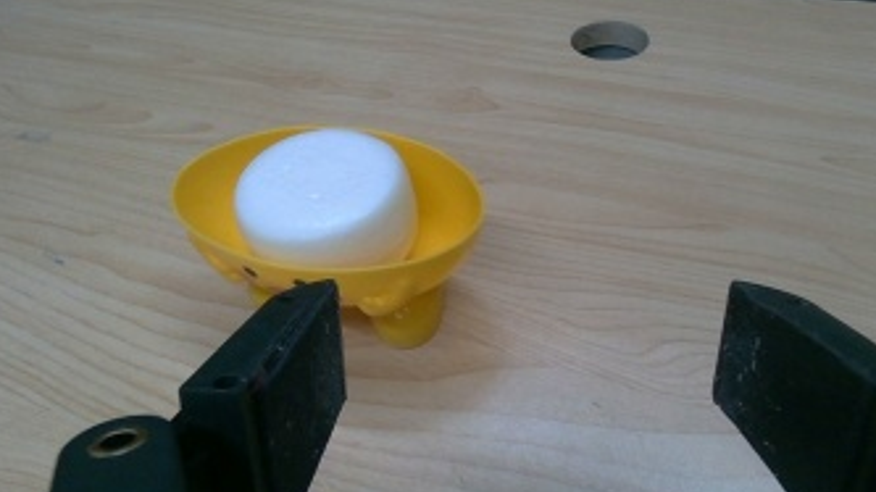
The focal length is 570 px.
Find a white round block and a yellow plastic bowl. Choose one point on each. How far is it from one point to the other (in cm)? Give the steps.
White round block: pixel (324, 196), depth ~ 20.2 cm
Yellow plastic bowl: pixel (445, 219), depth ~ 22.3 cm
Offset in the image plane ~ 4.2 cm
Depth offset = 22.3 - 20.2 = 2.1 cm
Distance = sqrt(offset in the image plane**2 + depth offset**2) = sqrt(4.2**2 + 2.1**2) = 4.7 cm
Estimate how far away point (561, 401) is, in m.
0.214
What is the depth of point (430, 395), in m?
0.220
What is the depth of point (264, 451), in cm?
6.8
